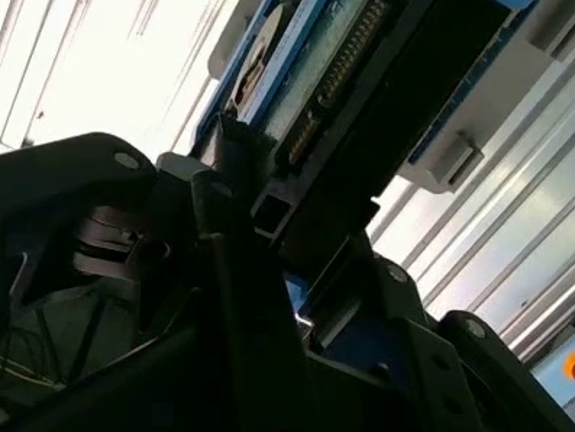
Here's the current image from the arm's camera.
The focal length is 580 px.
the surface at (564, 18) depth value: 14.8 inches
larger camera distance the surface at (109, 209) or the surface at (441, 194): the surface at (441, 194)
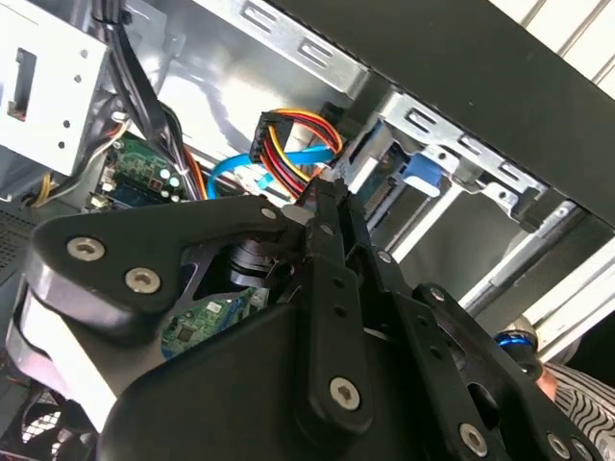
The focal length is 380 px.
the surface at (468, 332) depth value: 4.2 inches
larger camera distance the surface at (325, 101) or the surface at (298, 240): the surface at (325, 101)
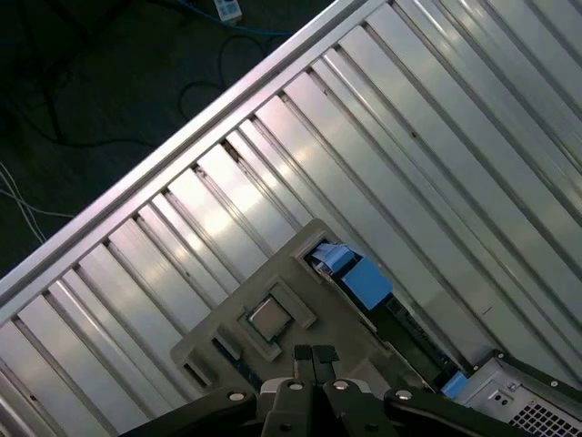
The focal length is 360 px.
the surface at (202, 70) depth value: 47.4 inches
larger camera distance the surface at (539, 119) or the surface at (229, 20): the surface at (229, 20)
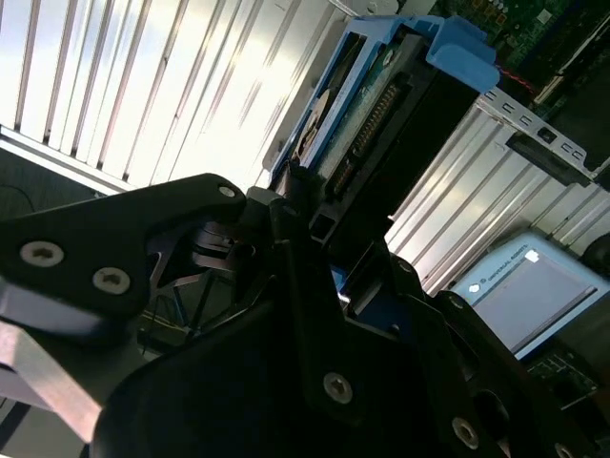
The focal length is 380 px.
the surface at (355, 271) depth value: 5.3 inches
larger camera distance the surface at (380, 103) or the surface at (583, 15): the surface at (583, 15)
